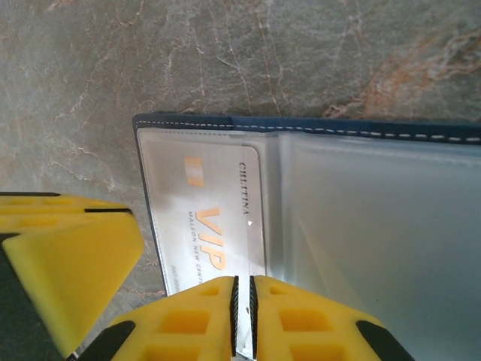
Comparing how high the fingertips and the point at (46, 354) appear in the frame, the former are higher.
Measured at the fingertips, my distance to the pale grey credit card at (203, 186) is 0.04 m.
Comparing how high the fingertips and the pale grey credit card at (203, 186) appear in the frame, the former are lower.
